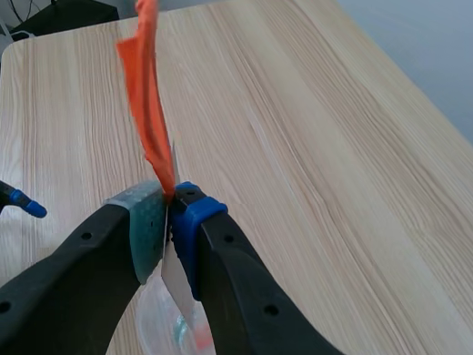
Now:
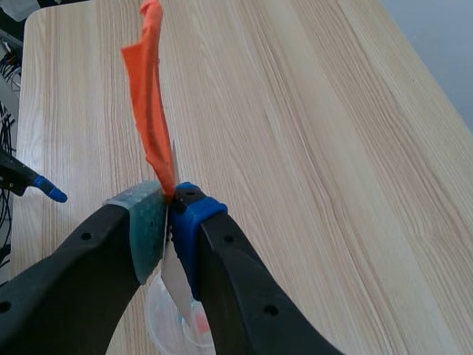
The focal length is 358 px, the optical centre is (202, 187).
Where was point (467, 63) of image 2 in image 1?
[438, 71]
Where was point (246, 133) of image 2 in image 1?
[232, 143]
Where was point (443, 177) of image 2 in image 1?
[434, 171]
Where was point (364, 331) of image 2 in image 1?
[377, 334]
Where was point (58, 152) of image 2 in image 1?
[38, 175]
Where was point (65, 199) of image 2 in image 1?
[44, 214]
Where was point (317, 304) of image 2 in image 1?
[323, 310]
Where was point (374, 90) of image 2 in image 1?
[354, 94]
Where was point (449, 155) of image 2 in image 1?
[437, 149]
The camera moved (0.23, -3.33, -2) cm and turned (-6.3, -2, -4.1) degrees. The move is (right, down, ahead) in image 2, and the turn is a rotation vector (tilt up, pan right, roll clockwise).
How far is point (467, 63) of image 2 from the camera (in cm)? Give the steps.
In image 1: (438, 71)
Lens distortion: too large to triangulate
Depth by eye ≈ 71.0 cm
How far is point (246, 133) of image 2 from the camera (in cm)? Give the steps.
In image 1: (232, 143)
Lens distortion: small
Without the rotation = (232, 143) rotated by (6.3, 2, 4.1) degrees = (250, 105)
Disparity in y = 105 - 133 = -28 px
Pixels from centre = 105 - 187 = -82 px
Depth = (focal length × move down - pixels from centre × move ahead) / disparity = (358 × (-3.33) - (-82) × (-2)) / (-28) = (-1192.14 - 164) / (-28) = -1356.14 / (-28) = 48.4 cm
